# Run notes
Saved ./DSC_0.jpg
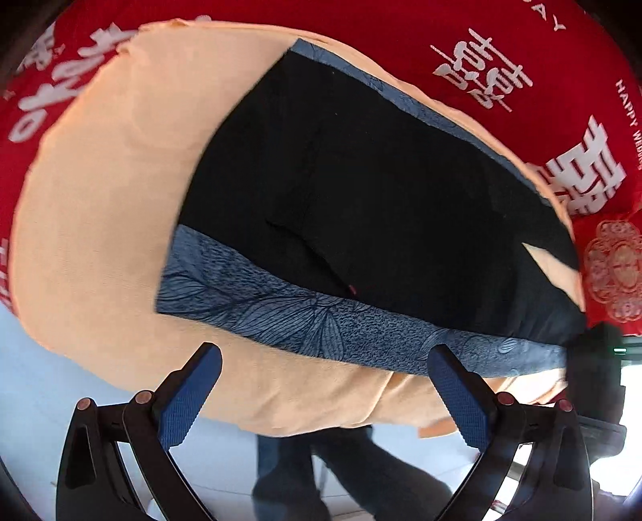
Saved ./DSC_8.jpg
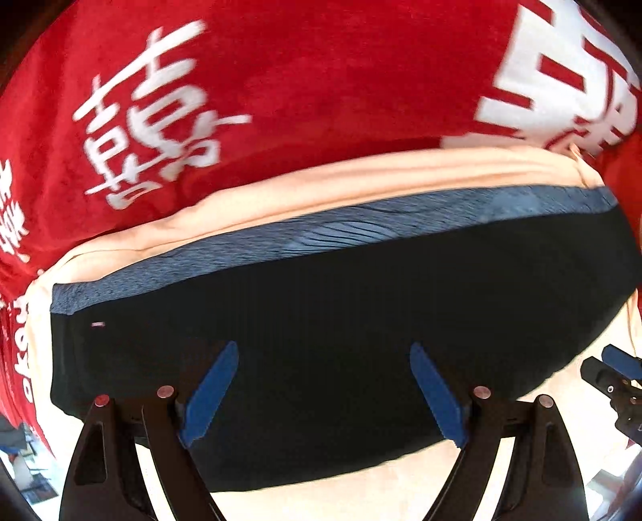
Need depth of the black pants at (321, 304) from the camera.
about 0.170 metres
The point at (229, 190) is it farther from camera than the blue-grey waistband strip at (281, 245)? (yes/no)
yes
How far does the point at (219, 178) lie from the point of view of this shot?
about 0.190 metres
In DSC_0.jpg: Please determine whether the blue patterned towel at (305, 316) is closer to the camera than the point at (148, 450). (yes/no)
no
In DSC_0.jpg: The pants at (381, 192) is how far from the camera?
about 0.212 metres
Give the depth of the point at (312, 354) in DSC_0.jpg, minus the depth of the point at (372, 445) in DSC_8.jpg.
0.044 metres
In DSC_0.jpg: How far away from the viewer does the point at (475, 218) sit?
about 0.253 metres
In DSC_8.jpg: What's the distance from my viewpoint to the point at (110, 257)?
about 0.229 metres
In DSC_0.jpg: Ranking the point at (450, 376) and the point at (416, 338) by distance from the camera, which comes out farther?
the point at (416, 338)
